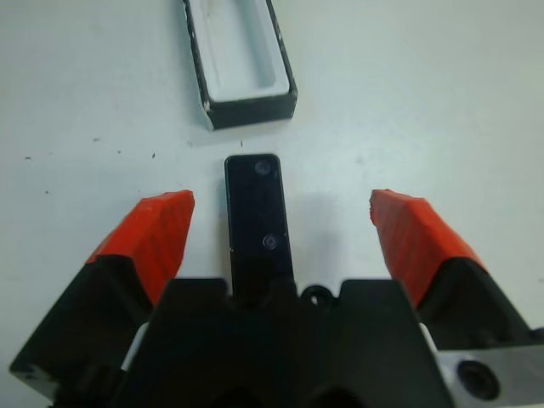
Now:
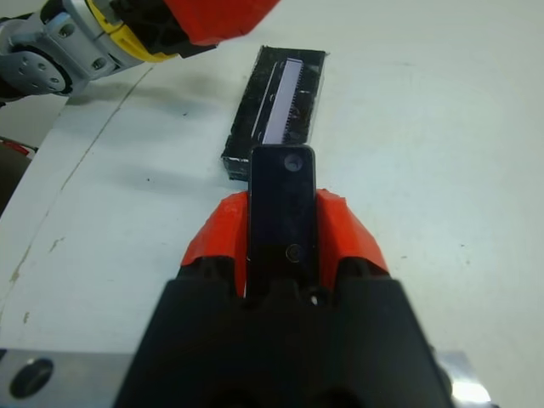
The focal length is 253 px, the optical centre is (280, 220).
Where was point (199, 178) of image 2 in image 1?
out of view
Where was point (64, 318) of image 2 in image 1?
[17, 106]
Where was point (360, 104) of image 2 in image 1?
out of view
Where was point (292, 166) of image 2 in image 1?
moved
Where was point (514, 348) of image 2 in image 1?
[447, 46]
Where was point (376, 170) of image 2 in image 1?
out of view
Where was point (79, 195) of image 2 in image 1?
out of view
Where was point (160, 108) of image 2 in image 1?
out of view
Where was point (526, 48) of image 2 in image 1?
out of view
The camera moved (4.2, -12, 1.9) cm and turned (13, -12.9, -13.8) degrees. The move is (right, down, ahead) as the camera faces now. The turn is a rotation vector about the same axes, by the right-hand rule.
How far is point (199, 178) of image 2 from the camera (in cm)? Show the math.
Match in image 1: out of view, so can't triangulate
Depth by eye ≈ 20.1 cm
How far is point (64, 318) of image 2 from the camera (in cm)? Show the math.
Match in image 1: (17, 106)
Lens distortion: too large to triangulate
Depth by eye ≈ 16.0 cm
